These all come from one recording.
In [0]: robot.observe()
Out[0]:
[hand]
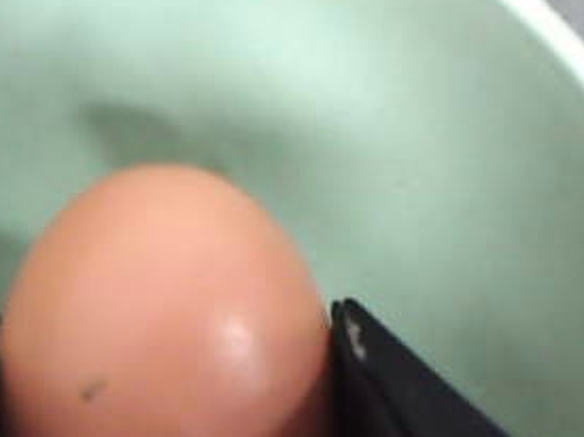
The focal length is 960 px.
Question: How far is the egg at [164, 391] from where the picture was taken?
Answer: Roughly 0.103 metres.

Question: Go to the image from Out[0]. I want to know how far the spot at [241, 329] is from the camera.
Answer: Roughly 0.107 metres.

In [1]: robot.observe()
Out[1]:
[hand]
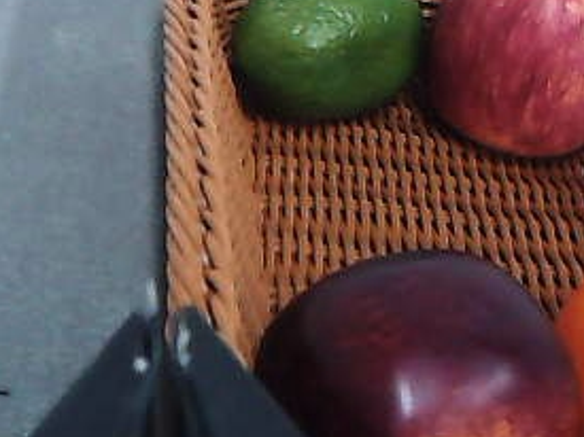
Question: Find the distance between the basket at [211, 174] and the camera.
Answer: Roughly 0.242 metres.

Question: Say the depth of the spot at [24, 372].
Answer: Roughly 0.266 metres.

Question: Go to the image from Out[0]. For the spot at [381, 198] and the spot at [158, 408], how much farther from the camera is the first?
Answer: Roughly 0.037 metres.

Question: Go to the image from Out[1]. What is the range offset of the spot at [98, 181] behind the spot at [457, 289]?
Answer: Roughly 0.119 metres.

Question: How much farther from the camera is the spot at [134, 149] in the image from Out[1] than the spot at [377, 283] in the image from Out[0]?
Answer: 0.208 metres.

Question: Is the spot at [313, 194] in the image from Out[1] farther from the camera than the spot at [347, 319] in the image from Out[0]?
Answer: Yep.

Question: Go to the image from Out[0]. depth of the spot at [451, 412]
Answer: Roughly 0.102 metres.

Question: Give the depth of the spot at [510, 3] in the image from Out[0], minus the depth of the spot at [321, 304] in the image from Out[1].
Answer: -0.109 metres.

